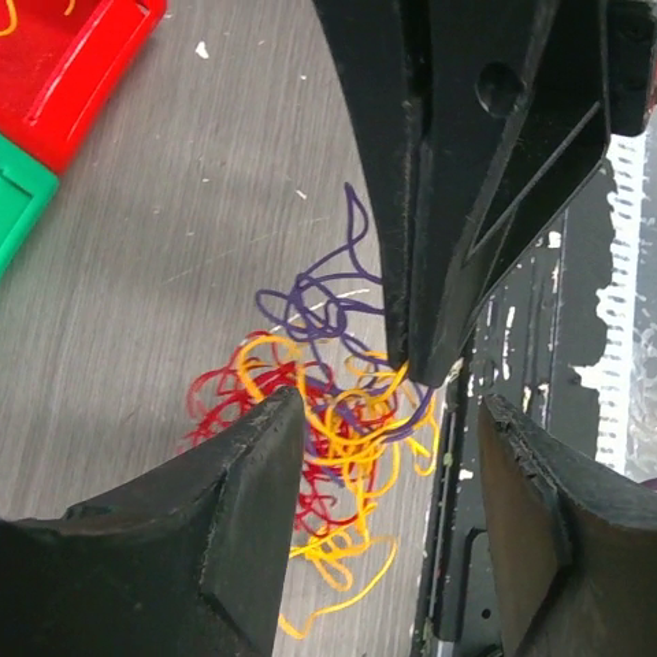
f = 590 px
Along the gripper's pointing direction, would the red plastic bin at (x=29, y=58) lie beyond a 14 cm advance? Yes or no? yes
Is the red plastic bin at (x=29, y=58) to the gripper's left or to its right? left
